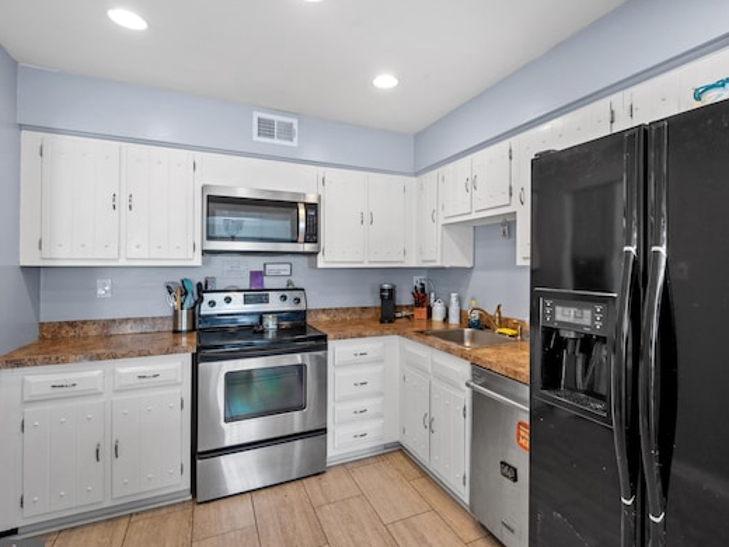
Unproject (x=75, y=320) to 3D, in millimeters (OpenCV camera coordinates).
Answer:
(-1955, 321, 2821)

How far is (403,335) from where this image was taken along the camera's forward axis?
2.84 m

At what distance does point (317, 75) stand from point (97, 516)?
9.42 ft

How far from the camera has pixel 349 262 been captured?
3282 mm

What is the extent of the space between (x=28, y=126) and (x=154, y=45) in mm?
997

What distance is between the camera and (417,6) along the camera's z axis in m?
1.78

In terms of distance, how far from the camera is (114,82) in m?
2.67

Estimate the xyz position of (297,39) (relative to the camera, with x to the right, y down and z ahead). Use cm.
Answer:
(-35, -124, 210)

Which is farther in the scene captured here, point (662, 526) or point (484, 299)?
point (484, 299)

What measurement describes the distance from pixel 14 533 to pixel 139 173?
211 cm

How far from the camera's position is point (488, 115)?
2.54 metres

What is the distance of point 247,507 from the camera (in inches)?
93.4

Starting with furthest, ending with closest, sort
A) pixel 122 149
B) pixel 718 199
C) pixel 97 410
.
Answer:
pixel 122 149 > pixel 97 410 > pixel 718 199

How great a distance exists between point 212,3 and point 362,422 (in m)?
2.65

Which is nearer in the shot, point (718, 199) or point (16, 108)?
point (718, 199)

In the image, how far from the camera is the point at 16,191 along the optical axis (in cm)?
243

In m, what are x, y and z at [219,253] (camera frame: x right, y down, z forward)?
(-1.09, -0.15, 3.05)

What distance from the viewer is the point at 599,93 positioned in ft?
5.91

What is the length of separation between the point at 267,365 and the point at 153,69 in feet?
6.45

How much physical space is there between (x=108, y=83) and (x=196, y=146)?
61 cm

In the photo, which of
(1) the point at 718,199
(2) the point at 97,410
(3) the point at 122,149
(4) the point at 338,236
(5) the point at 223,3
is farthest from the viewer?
(4) the point at 338,236

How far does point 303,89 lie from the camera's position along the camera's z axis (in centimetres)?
268
